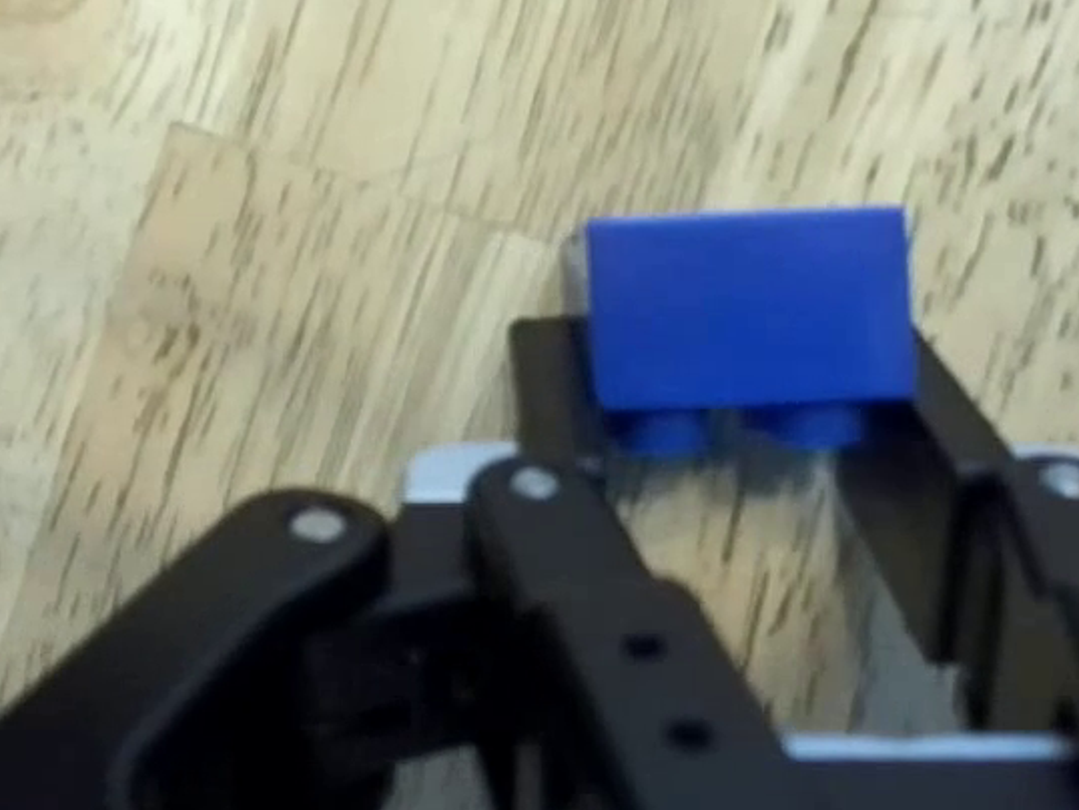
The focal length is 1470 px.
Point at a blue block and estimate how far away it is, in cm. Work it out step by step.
Position in the image: (751, 315)
Edges: (589, 340), (911, 322)
Size in the image = sqrt((911 - 589)^2 + (340 - 322)^2) = 323 px
Actual size: about 3.3 cm
Distance from the camera = focal length * actual size / size in the image = 1470 * 3.3 / 323 = 15.0 cm
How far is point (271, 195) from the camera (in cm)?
17.3
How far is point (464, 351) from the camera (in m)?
0.174
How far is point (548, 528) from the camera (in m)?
0.120
